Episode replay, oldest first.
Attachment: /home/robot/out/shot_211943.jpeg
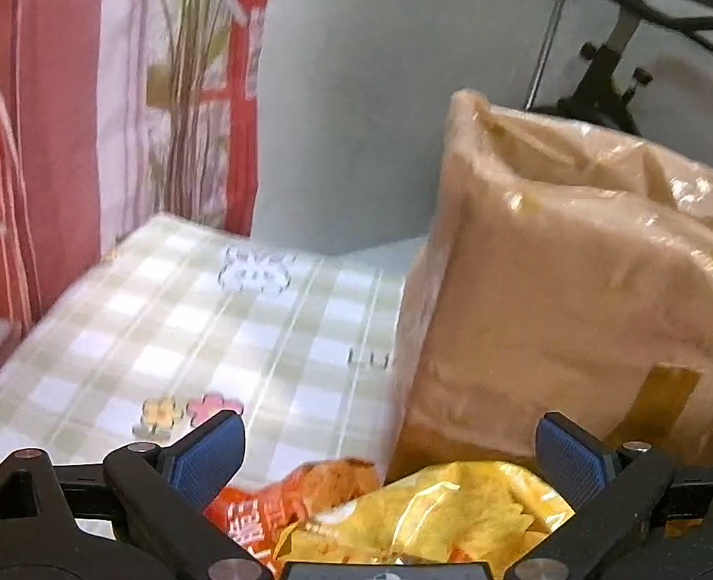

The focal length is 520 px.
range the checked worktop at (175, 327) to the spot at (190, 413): 10 cm
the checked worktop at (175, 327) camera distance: 43 cm
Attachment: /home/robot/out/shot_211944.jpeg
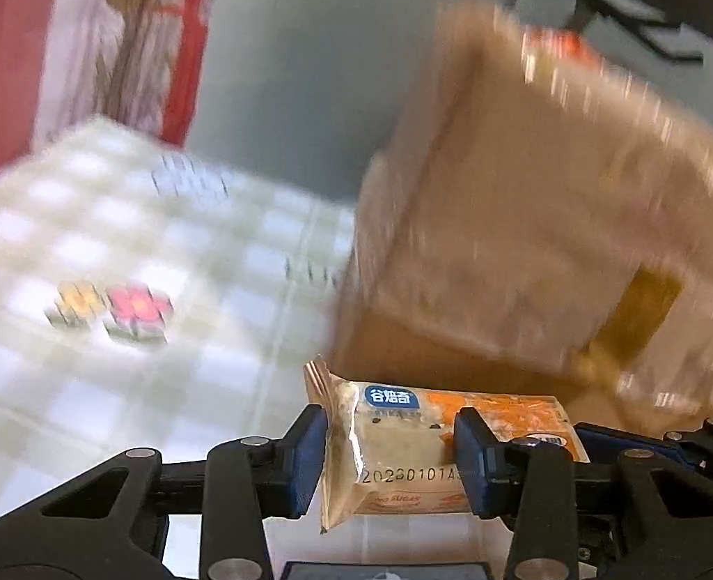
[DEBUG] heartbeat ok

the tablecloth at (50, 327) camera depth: 27 cm
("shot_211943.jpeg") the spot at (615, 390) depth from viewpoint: 21 cm
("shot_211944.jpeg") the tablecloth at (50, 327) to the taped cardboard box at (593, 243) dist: 30 cm
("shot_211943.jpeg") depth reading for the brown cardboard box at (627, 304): 19 cm
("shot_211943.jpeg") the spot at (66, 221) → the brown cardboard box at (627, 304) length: 48 cm
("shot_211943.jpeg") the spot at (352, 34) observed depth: 114 cm
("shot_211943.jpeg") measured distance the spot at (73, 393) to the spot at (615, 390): 35 cm
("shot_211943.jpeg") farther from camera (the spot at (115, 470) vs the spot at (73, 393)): the spot at (73, 393)
